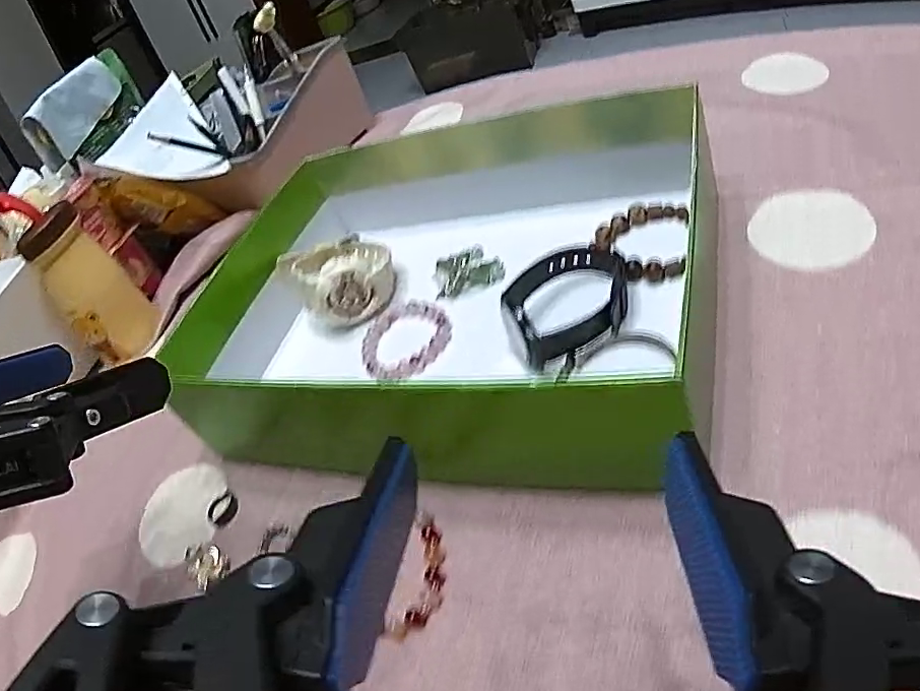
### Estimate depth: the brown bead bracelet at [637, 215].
approx. 0.359 m

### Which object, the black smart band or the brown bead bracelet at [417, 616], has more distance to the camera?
the black smart band

